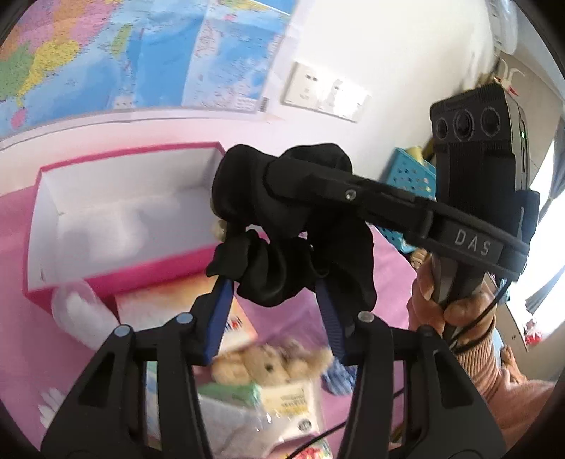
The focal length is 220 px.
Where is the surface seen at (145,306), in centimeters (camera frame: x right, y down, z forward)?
(-12.0, 7.9, 16.6)

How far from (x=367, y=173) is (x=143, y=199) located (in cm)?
70.7

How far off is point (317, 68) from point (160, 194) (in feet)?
1.179

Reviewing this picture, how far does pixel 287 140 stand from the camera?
0.433 m

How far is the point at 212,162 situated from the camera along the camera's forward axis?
329 mm

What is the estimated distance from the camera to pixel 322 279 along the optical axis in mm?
107

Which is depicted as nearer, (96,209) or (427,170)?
(96,209)

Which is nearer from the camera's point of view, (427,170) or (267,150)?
(267,150)

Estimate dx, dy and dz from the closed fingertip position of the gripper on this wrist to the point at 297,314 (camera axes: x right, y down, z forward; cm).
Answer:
(3.2, 9.1, 14.4)

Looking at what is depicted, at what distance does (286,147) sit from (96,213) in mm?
385

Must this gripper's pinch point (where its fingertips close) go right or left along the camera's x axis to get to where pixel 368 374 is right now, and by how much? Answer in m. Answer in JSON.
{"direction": "right", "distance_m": 0.028}

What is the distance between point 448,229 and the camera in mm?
61

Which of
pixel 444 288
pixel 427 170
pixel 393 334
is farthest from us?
pixel 427 170

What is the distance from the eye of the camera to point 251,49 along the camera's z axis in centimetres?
24.9

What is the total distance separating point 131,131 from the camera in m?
0.250

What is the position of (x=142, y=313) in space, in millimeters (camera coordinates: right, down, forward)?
(-120, 84, 160)

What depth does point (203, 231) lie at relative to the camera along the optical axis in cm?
31.5

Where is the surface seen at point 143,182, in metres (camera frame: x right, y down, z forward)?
(-0.198, -0.060, 0.284)

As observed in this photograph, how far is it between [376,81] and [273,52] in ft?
0.986

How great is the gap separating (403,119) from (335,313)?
0.761m

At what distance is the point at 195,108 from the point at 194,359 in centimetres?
32.8

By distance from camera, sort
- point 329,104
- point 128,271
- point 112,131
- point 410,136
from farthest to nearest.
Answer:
point 410,136
point 329,104
point 112,131
point 128,271

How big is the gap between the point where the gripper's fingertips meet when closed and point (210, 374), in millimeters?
138

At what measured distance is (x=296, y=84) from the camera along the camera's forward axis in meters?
0.333

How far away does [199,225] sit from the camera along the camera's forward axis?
1.046 feet

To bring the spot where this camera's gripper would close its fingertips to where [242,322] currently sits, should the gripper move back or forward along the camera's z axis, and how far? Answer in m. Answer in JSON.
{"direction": "forward", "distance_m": 0.064}
